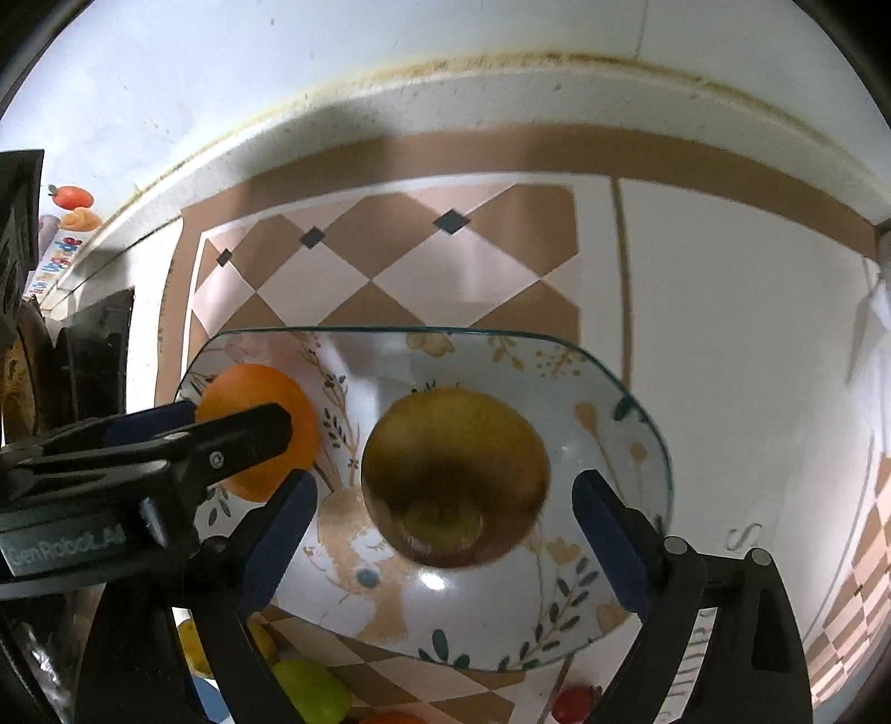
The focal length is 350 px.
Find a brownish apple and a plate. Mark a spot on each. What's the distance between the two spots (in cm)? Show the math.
Brownish apple: at (454, 479), depth ≈ 9.2 cm
Plate: at (641, 424), depth ≈ 11.0 cm
Difference across the image ≈ 7.0 cm
Depth difference = 11.0 - 9.2 = 1.8 cm
Straight-line distance = √(difference across the image² + depth difference²) = √(7.0² + 1.8²) = 7.2 cm
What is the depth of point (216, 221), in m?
0.205
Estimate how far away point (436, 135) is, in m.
0.160
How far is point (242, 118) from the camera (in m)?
0.141
